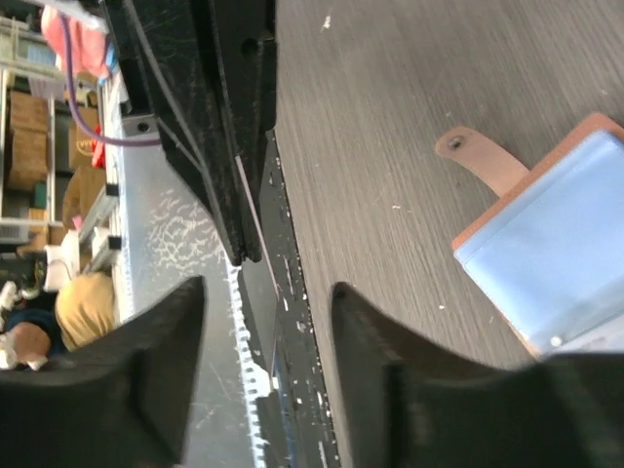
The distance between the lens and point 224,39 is 0.152 meters.
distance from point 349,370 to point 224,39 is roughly 0.122 meters
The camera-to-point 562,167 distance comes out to 0.218 meters.
